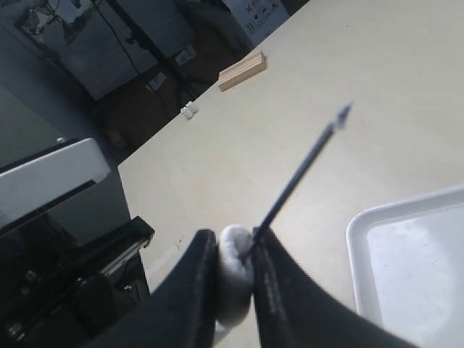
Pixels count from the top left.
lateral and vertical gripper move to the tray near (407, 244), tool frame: 16.9 centimeters right, then 12.4 centimeters down.
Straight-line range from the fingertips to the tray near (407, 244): 28.4 centimeters.
